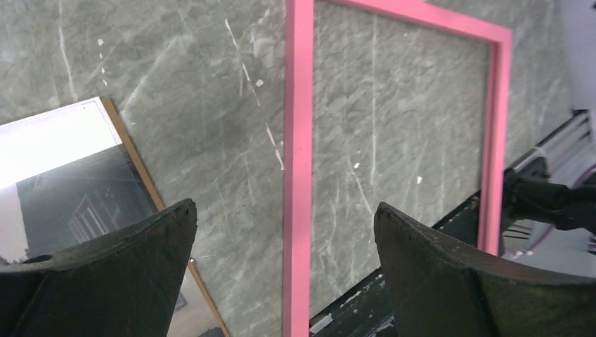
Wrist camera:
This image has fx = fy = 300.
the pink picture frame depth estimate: 28.5 centimeters
